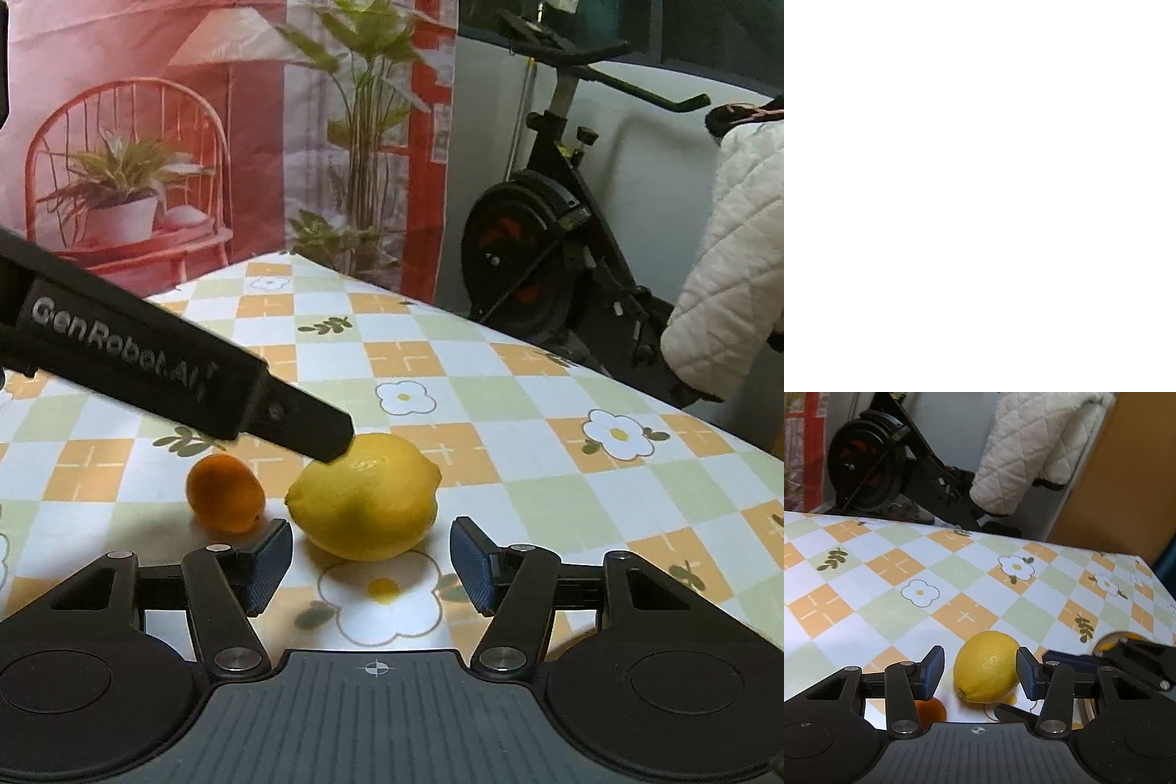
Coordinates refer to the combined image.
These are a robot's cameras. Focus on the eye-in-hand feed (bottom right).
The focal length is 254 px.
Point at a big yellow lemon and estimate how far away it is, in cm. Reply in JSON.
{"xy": [986, 666], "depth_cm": 17.9}
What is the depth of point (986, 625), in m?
0.27
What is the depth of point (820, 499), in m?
0.81
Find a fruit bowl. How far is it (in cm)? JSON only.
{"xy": [1108, 638], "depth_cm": 27.0}
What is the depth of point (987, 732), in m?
0.06
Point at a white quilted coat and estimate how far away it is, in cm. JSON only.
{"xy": [1028, 448], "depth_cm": 60.9}
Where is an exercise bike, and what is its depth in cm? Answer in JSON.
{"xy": [873, 465], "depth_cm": 92.2}
